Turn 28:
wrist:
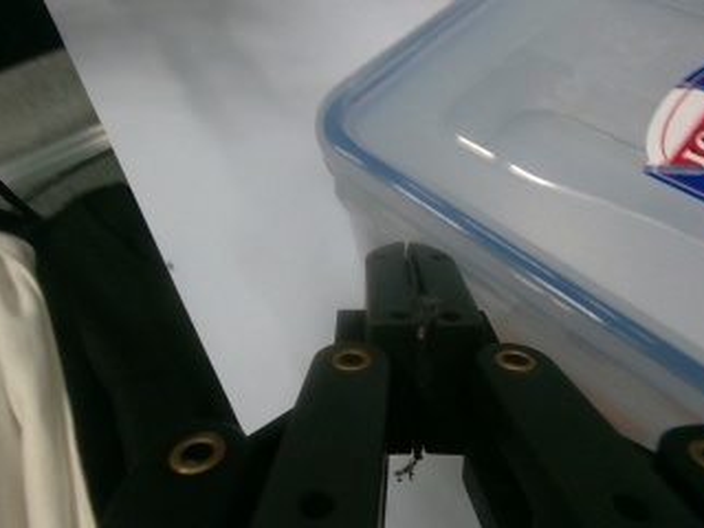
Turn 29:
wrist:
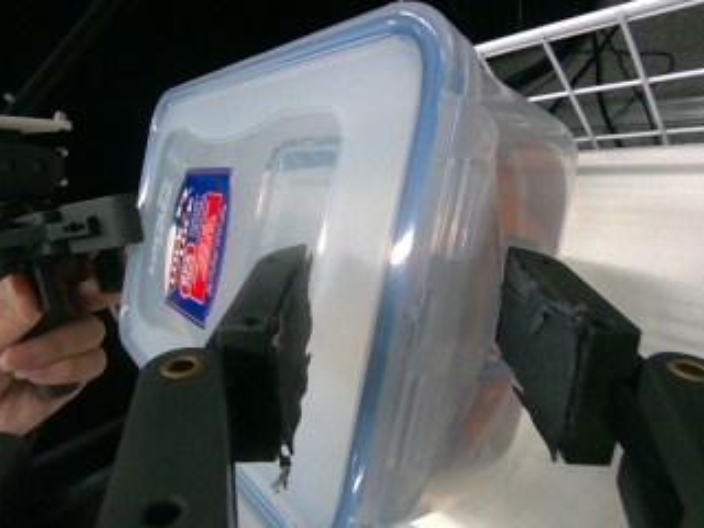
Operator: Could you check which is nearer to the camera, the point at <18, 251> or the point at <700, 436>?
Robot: the point at <700, 436>
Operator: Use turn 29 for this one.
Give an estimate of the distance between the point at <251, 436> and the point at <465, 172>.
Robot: roughly 6.2 centimetres
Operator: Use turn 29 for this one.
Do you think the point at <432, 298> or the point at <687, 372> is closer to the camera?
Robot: the point at <687, 372>
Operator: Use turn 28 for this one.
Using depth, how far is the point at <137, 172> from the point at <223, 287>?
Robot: roughly 7.9 centimetres
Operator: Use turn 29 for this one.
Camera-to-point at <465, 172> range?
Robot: roughly 9.3 centimetres
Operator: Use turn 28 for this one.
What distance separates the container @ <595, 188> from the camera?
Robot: roughly 18.3 centimetres
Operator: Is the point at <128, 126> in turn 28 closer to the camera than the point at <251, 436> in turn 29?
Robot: no
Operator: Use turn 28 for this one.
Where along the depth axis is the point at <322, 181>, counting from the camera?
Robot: roughly 20.0 centimetres
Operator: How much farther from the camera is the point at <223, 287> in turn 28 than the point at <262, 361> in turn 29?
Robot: 10.4 centimetres
